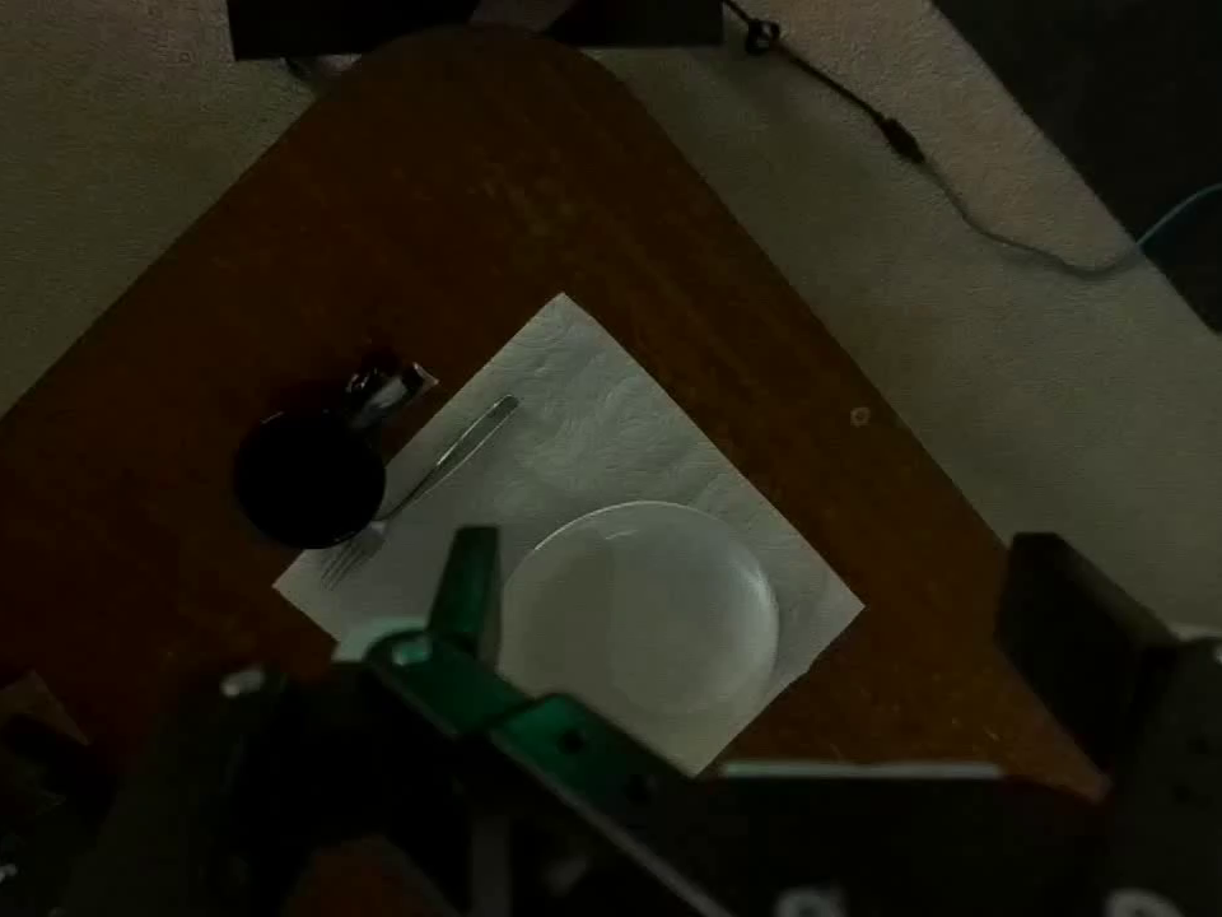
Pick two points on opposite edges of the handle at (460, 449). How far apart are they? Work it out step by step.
Actual size ≈ 11.5 cm
Opposite edges: (394, 516), (513, 397)
Size in pixels = √((513 - 394)² + (516 - 397)²) = 168 px
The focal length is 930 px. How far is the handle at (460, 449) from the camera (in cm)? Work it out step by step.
Depth = focal length · actual size / size in pixels = 930 · 11.5 / 168 = 63.7 cm
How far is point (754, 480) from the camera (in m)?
0.687
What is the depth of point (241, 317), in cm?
58.6
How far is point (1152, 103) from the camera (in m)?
1.484
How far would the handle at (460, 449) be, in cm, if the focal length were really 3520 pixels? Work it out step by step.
Depth = focal length · actual size / size in pixels = 3520 · 11.5 / 168 = 241.0 cm
